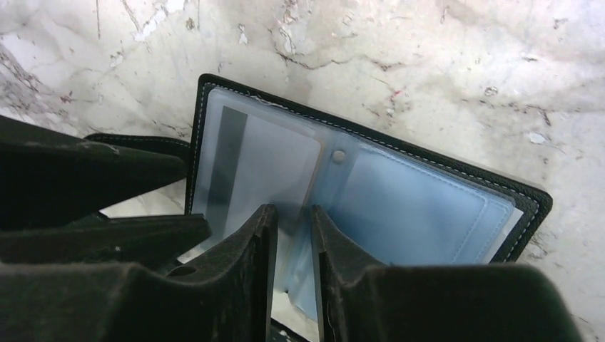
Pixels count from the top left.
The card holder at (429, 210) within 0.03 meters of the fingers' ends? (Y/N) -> N
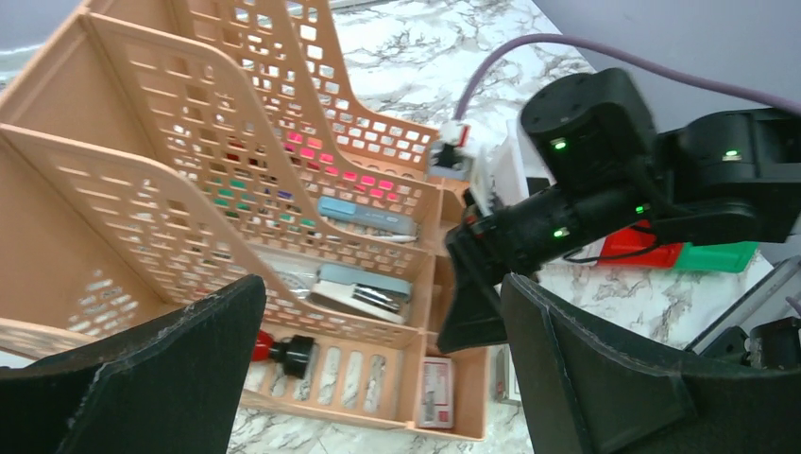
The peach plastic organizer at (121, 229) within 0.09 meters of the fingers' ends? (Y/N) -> N
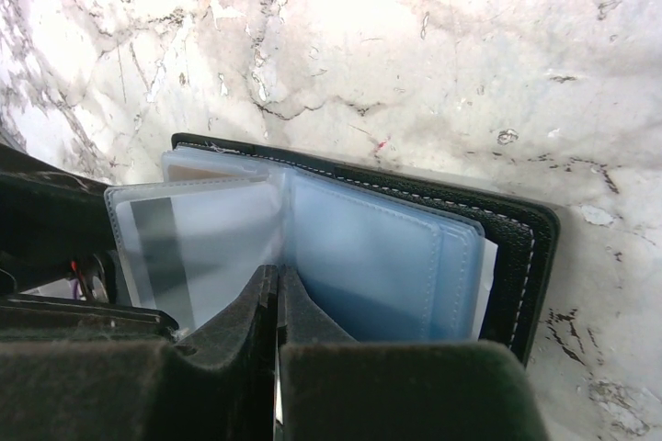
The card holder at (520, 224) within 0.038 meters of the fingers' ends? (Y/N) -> N
